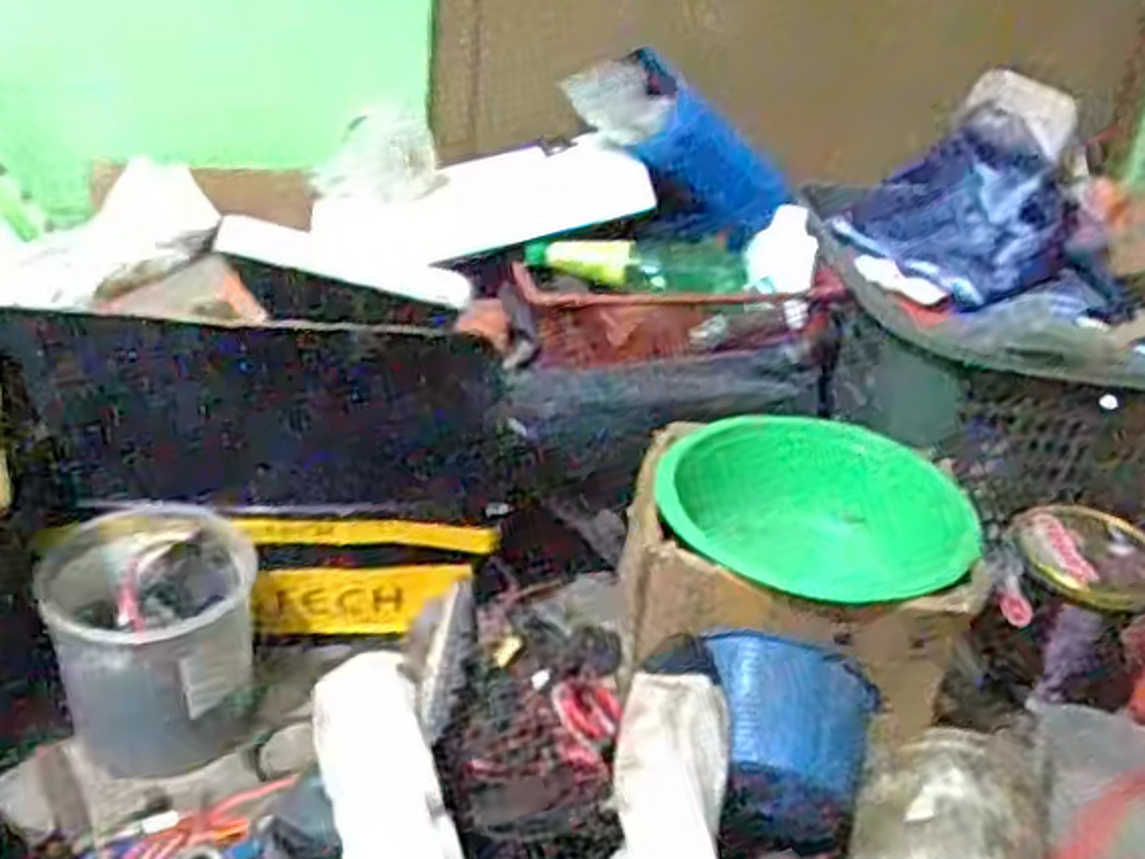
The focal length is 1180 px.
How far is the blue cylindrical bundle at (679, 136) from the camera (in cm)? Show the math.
Opposite edges: (597, 64), (748, 242)
Real size ≈ 24.0 cm
Apparent size = √((748 - 597)² + (242 - 64)²) = 233 px
Distance from the camera = focal length × real size / apparent size = 1180 × 24.0 / 233 = 121.5 cm
